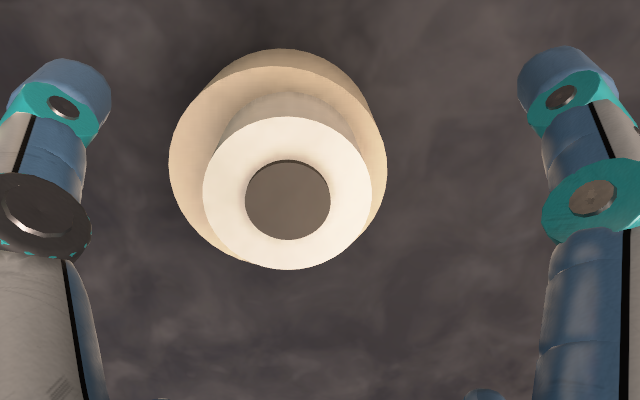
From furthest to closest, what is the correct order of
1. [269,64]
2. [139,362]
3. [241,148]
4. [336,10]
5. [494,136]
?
1. [139,362]
2. [494,136]
3. [336,10]
4. [269,64]
5. [241,148]

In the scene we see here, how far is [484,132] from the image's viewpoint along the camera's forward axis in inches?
9.50

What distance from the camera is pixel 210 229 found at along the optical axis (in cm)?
21.3

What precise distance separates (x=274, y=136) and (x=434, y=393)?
25.9 centimetres

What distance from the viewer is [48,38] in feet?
0.710

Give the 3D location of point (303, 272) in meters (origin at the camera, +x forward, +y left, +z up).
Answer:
(0.280, 0.010, -0.044)

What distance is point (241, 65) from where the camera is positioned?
19.4cm

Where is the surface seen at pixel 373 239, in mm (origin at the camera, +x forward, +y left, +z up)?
(270, -32, -23)

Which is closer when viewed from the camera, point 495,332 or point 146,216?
point 146,216

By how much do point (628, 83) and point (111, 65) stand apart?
10.16 inches

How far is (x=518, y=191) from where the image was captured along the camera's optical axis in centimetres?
25.7

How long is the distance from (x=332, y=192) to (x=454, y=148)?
110mm

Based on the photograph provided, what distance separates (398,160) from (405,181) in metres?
0.013

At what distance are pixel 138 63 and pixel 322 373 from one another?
229 millimetres

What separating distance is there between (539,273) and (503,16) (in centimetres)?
15.7

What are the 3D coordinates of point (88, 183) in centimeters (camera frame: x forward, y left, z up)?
(25.0, 12.7, 0.9)

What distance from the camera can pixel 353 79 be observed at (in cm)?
22.8

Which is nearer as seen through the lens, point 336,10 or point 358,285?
point 336,10

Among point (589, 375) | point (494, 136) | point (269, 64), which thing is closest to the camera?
point (589, 375)

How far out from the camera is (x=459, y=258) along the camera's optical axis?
277mm

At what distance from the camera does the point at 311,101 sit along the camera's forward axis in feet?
0.575

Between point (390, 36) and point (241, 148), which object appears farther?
point (390, 36)

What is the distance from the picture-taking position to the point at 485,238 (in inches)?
10.67
